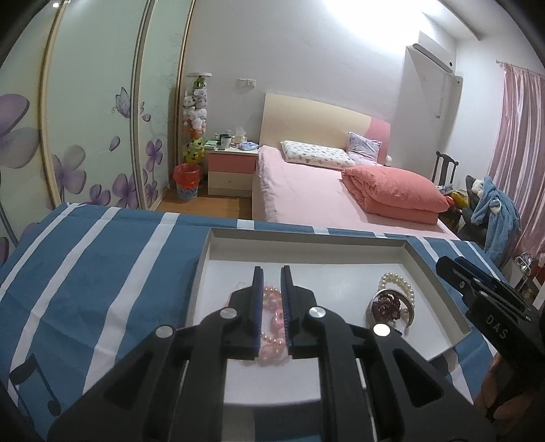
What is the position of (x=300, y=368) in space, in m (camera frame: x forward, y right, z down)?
(0.156, 0.026, 0.134)

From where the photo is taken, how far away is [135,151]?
116.3 centimetres

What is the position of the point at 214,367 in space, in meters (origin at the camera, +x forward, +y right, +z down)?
(0.046, -0.016, 0.040)

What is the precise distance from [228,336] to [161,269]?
20.6cm

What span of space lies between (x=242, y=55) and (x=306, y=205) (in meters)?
1.68

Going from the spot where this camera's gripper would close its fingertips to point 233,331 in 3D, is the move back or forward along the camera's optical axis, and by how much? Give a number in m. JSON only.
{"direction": "back", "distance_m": 0.062}

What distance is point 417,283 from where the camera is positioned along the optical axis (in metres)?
0.27

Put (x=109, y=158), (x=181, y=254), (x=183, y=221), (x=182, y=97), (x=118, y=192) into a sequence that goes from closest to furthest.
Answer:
1. (x=181, y=254)
2. (x=183, y=221)
3. (x=109, y=158)
4. (x=118, y=192)
5. (x=182, y=97)

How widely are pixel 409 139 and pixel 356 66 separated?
1.16 m

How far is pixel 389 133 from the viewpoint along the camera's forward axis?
2018 mm

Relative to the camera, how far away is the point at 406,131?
2077mm

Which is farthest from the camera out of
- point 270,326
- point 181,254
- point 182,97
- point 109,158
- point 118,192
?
point 182,97

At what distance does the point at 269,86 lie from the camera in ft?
5.81

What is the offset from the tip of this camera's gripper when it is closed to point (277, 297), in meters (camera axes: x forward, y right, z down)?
(0.085, 0.006, 0.047)

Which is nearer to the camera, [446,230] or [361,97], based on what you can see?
[446,230]

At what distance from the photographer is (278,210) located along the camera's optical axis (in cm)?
104.0

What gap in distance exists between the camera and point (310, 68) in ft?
5.53

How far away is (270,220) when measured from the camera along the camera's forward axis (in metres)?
0.99

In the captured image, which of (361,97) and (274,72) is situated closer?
(274,72)

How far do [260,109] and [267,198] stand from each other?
4.038 feet

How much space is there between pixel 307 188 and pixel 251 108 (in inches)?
45.67

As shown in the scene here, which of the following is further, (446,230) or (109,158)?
(446,230)

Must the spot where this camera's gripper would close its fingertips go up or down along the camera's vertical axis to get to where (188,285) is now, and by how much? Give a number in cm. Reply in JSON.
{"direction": "down", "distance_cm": 3.9}

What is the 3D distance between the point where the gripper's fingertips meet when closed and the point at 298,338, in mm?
64

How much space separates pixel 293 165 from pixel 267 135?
22.08 inches

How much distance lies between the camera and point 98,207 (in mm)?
312

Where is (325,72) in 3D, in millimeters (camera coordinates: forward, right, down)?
(1710, 556, -1550)
